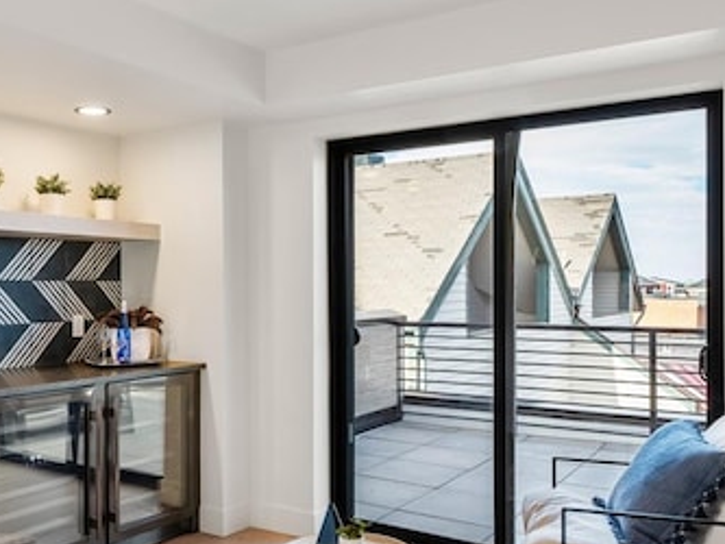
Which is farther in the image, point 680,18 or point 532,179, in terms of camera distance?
point 532,179

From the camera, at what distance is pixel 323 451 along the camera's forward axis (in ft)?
13.6

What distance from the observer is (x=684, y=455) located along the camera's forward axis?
235 cm

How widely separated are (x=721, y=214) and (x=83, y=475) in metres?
2.88

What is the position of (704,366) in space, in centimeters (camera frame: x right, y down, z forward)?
(135, 39, 338)

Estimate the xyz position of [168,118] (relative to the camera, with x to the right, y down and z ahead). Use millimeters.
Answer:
(-1023, -810, 3943)

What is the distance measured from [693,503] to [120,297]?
3128 mm

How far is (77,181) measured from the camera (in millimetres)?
4092

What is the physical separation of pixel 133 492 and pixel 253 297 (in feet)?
4.02

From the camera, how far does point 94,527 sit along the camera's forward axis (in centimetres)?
337

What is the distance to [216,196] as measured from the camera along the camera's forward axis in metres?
4.02

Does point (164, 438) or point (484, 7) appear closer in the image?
point (484, 7)

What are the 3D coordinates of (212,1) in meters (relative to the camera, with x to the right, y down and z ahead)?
(-0.61, -1.10, 3.06)

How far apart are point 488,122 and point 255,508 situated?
7.73 feet

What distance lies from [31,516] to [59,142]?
1.99 metres

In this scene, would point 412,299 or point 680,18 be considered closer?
point 680,18

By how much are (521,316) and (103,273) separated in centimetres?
227

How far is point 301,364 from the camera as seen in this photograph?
4090 mm

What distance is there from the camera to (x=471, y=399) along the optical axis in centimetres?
387

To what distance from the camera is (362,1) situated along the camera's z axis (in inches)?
125

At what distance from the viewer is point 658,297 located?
11.4 ft
